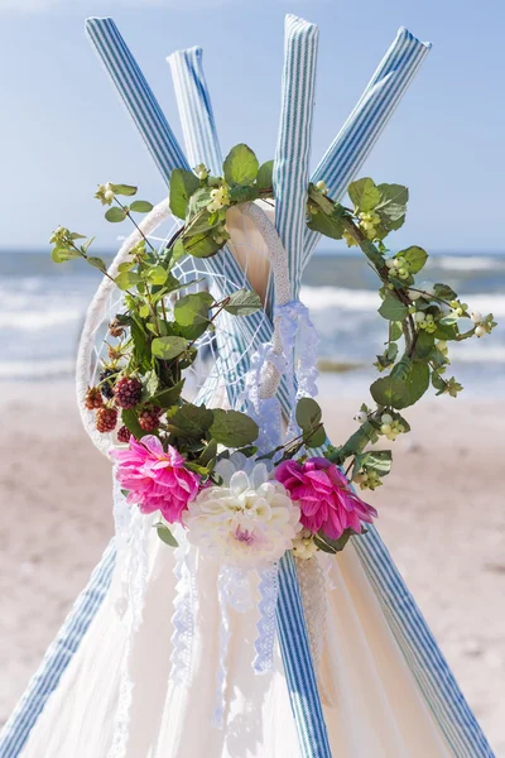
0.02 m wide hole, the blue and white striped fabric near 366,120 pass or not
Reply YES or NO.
NO
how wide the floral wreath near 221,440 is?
0.37 m
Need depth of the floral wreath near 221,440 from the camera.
1.28 m
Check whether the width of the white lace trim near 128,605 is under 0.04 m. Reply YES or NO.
YES
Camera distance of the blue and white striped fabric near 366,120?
1.38 m
